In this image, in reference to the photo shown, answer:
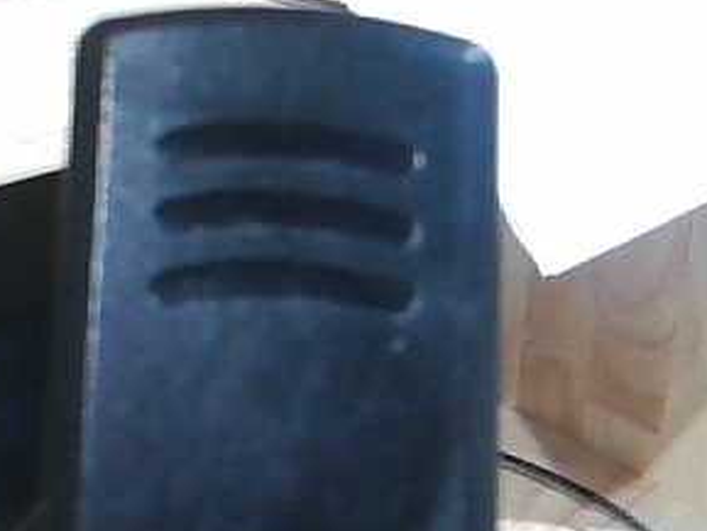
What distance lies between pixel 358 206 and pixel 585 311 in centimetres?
68.0

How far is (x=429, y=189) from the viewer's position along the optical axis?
0.294ft

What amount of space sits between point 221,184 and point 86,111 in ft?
0.037

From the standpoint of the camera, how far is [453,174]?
90 millimetres

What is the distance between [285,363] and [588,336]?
0.688 m

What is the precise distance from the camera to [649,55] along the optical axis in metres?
0.430

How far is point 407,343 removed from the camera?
87 millimetres

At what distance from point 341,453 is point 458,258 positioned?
1.7 cm

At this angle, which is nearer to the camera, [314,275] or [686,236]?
[314,275]

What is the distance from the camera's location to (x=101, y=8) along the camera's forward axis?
0.405m

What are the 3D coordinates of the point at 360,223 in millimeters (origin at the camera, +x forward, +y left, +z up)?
(88, -1, 3)

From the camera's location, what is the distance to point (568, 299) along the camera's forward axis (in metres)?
0.760

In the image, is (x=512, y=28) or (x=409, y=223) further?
(x=512, y=28)

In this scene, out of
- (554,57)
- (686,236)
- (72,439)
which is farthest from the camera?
(686,236)

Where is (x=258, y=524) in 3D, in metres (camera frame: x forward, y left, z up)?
(0.082, 0.007, -0.018)

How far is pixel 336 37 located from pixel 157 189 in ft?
0.057

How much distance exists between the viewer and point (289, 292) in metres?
0.087

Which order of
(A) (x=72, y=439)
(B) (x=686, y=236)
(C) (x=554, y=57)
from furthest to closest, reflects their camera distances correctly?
(B) (x=686, y=236) > (C) (x=554, y=57) > (A) (x=72, y=439)

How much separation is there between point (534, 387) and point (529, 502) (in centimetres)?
10.2

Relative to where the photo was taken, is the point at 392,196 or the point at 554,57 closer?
the point at 392,196

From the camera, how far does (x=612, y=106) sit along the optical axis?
1.324ft

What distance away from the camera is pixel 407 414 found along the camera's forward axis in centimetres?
8.6

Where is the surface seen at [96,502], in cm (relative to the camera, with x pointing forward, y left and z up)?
(8.0, 1.7, -1.6)
